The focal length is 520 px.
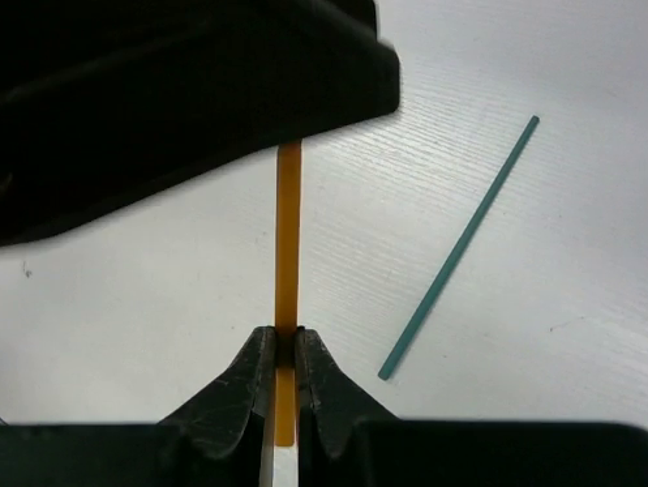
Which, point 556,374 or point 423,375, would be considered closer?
point 556,374

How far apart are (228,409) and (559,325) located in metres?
0.268

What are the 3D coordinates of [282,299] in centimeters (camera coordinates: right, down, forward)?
(-1.1, 1.5, 13.4)

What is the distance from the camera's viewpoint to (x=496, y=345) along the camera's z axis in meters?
0.315

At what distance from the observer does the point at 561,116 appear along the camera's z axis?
1.045 feet

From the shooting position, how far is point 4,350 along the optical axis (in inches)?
18.38

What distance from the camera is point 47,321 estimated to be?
45.1cm

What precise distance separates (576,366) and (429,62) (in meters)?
0.211

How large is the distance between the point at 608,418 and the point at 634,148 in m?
0.152

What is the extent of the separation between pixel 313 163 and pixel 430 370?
163 millimetres

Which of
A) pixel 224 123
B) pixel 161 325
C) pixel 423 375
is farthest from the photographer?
pixel 161 325

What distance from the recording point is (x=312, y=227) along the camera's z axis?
1.207ft

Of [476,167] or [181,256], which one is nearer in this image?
[476,167]

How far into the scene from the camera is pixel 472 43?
1.127 ft

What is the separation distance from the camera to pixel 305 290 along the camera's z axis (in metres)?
0.364

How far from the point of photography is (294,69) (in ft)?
0.264

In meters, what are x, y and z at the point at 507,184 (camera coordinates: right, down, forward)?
(0.112, -0.036, 0.324)

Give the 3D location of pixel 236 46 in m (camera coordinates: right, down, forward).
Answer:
(-0.013, -0.029, 0.077)

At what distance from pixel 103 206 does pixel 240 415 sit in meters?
0.043

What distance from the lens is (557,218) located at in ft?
1.024

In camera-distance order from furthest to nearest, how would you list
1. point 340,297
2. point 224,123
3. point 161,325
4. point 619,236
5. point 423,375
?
point 161,325 → point 340,297 → point 423,375 → point 619,236 → point 224,123

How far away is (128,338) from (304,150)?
21.2 centimetres
